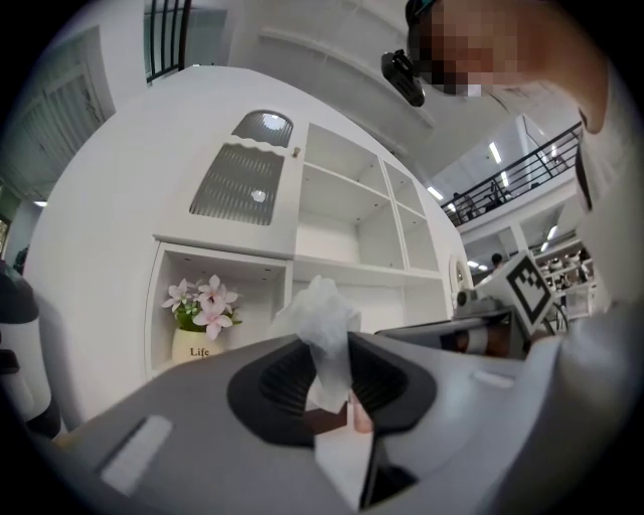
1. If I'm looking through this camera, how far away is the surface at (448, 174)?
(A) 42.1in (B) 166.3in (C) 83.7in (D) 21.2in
(B) 166.3in
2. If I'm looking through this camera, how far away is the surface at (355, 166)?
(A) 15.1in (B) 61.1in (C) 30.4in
(C) 30.4in
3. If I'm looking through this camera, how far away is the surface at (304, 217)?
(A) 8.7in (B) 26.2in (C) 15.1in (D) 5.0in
(B) 26.2in
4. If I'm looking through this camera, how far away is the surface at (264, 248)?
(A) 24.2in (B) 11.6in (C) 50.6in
(B) 11.6in
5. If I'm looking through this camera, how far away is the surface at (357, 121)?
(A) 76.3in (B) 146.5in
(B) 146.5in
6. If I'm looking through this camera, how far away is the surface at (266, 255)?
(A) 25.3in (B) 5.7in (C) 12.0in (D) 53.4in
(C) 12.0in
